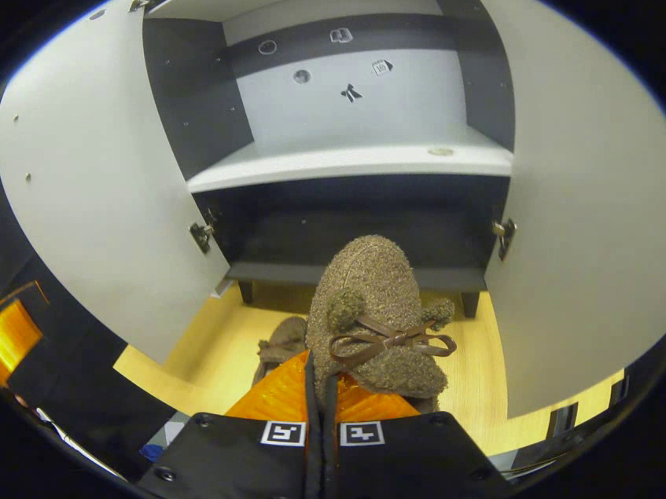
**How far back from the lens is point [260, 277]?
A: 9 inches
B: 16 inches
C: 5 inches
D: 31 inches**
B

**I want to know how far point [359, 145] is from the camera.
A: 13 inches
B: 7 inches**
A

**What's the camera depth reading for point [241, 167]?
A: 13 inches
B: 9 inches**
A

